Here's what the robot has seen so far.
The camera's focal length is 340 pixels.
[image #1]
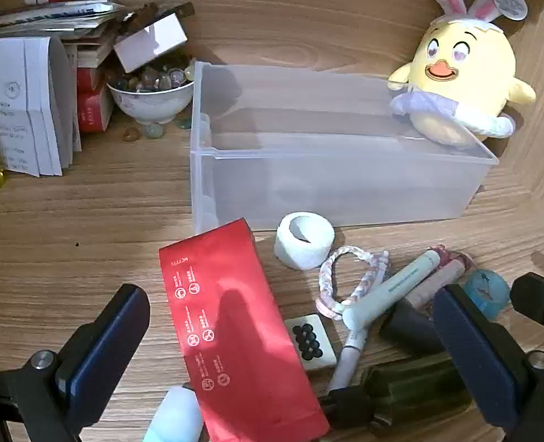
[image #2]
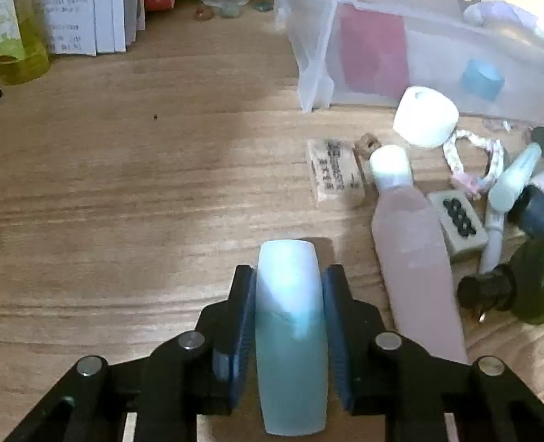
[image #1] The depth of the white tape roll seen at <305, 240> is 248 millimetres.
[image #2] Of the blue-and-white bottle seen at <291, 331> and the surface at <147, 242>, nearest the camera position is the blue-and-white bottle seen at <291, 331>.
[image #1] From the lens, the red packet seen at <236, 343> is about 158 millimetres away.
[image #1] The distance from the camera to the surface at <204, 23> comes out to 357 millimetres.
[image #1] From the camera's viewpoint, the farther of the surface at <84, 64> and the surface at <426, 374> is the surface at <84, 64>.
